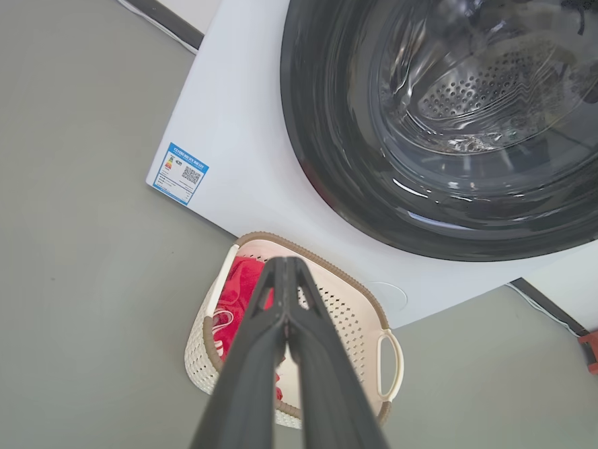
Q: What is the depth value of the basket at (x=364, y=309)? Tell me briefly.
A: The estimated depth of the basket at (x=364, y=309) from the camera is 59.4 cm.
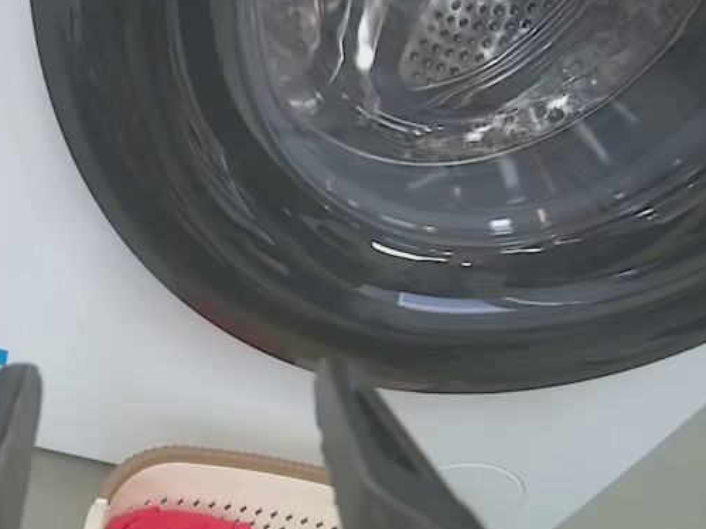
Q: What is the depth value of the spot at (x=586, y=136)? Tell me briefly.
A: The estimated depth of the spot at (x=586, y=136) from the camera is 49.3 cm.
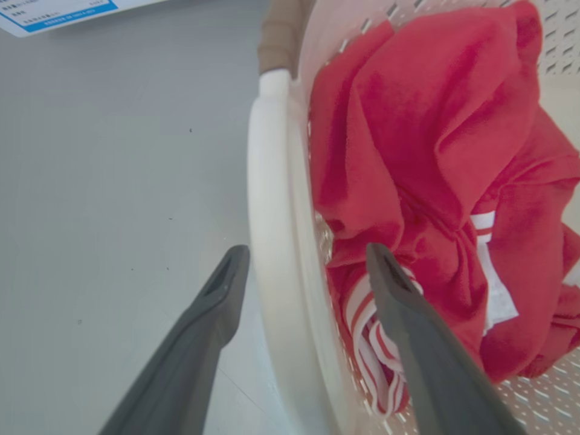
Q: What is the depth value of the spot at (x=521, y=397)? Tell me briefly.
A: The estimated depth of the spot at (x=521, y=397) from the camera is 14.5 cm.
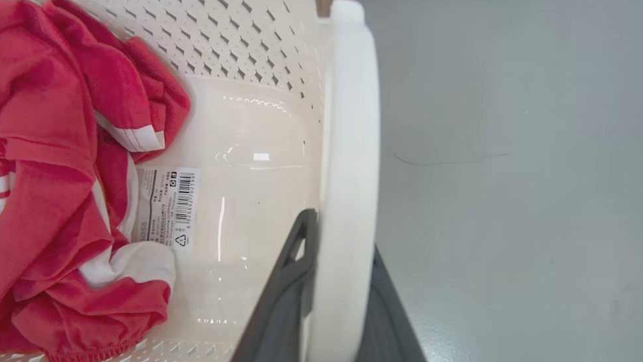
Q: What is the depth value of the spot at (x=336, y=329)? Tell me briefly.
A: The estimated depth of the spot at (x=336, y=329) from the camera is 6.2 cm.
